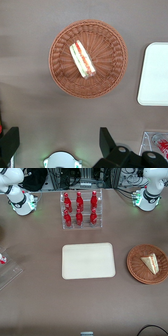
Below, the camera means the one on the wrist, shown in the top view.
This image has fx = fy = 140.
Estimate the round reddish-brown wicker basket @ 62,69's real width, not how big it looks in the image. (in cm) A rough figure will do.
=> ~29 centimeters
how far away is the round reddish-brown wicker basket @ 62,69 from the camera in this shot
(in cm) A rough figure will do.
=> ~57 centimeters
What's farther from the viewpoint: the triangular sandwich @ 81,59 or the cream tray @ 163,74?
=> The cream tray
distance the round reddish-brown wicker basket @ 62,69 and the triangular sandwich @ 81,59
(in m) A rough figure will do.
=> ~0.12 meters
